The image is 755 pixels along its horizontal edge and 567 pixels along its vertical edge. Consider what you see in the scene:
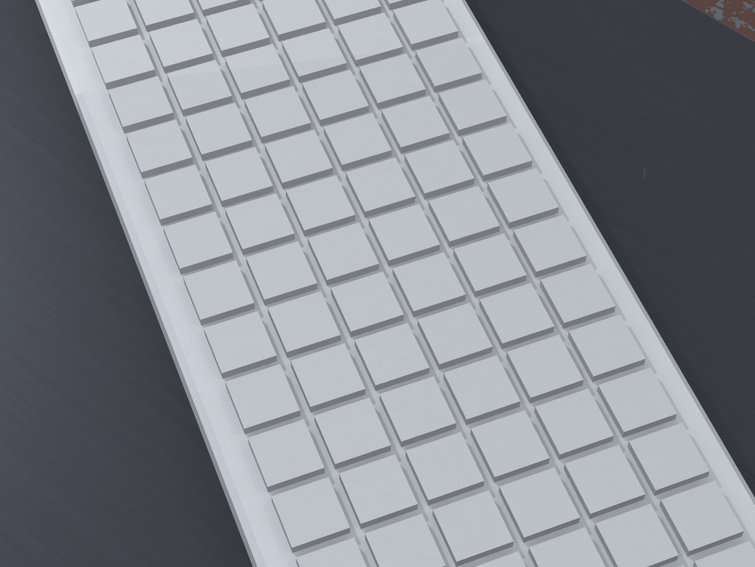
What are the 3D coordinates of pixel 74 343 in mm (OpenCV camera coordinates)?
(-88, 17, 502)

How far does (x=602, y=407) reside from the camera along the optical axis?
0.47 metres

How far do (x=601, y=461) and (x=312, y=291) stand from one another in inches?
3.81

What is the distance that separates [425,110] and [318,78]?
1.46 inches

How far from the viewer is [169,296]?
495 mm

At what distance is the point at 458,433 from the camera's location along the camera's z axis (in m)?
0.47

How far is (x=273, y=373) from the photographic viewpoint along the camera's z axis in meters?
0.48

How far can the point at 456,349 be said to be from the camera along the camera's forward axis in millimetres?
482

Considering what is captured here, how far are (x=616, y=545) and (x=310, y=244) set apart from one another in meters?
0.13

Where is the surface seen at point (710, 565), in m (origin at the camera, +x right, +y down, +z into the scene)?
(0.085, 0.072, 0.444)

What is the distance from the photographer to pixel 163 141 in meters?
0.53

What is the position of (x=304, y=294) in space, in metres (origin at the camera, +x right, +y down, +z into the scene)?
(-0.021, 0.003, 0.496)

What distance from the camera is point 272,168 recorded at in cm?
52.3

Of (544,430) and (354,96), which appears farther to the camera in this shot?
(354,96)

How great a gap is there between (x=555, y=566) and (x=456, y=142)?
0.14 metres

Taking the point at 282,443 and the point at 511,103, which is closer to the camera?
the point at 282,443

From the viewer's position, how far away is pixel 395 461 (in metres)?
0.46

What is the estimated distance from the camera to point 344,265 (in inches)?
19.61

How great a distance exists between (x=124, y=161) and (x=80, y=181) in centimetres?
2.1
